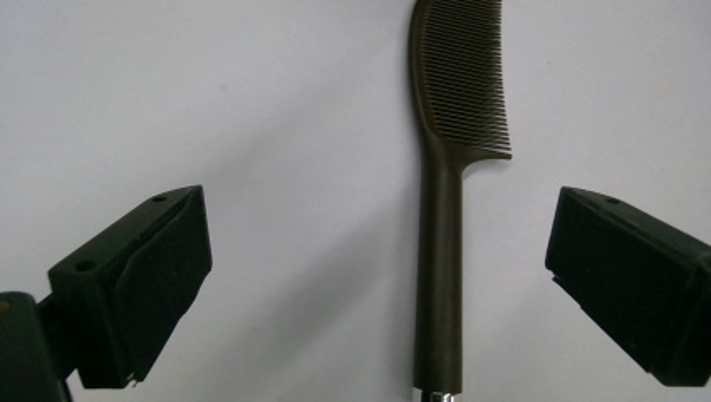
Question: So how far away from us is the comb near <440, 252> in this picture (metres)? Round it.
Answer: 0.15

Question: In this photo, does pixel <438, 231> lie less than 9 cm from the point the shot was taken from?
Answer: no

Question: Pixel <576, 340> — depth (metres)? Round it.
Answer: 0.17

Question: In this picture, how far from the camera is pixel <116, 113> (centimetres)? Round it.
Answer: 17

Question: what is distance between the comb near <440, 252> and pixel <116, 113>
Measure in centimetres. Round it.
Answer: 16

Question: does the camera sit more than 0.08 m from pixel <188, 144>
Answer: yes

